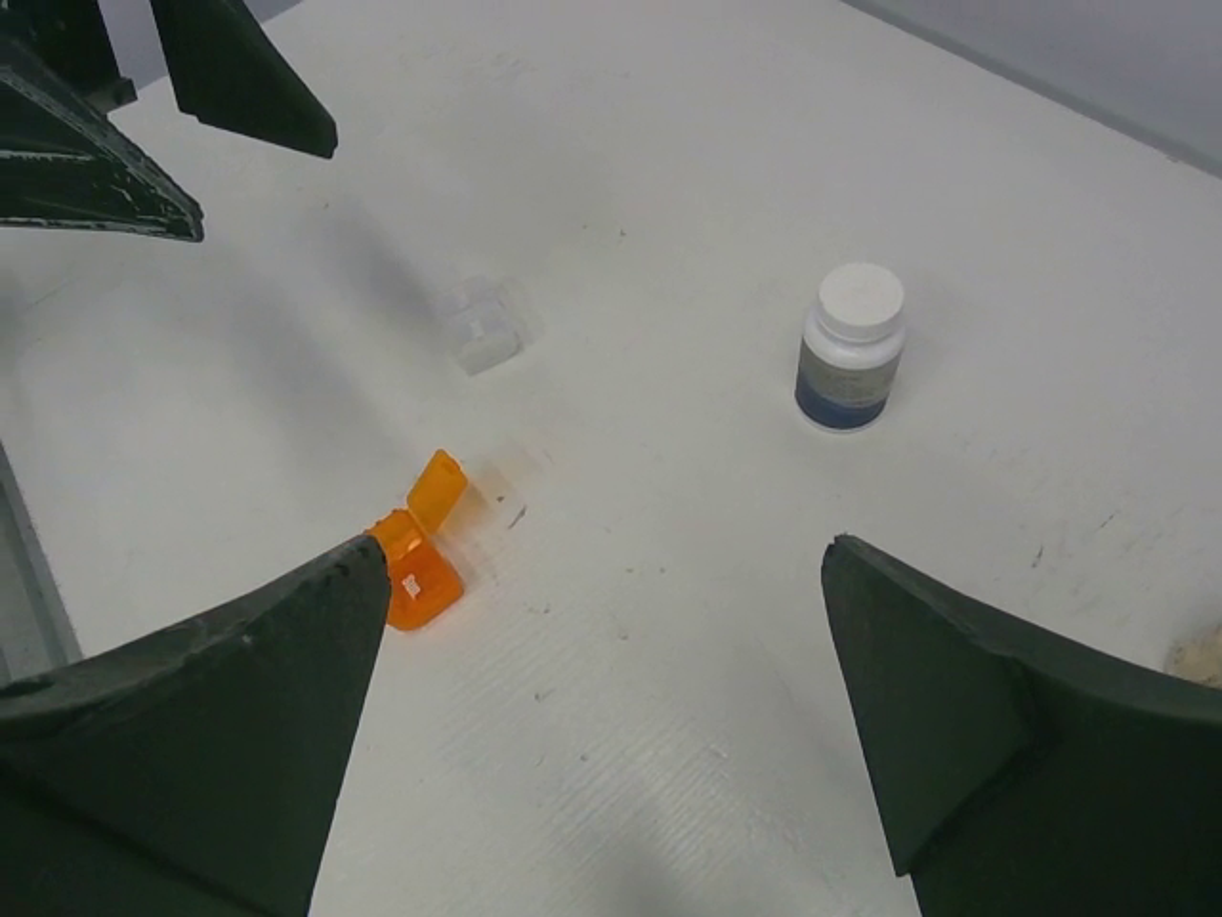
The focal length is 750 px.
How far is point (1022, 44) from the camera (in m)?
0.54
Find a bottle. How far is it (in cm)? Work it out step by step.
Position in the image: (854, 323)
Edges: (804, 338), (900, 354)
Apparent size = √((900 − 804)² + (354 − 338)²) = 97 px
True size ≈ 4.6 cm
Distance = focal length × true size ÷ apparent size = 750 × 4.6 ÷ 97 = 35.6 cm
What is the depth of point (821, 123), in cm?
53.2
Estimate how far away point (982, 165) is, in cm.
49.1
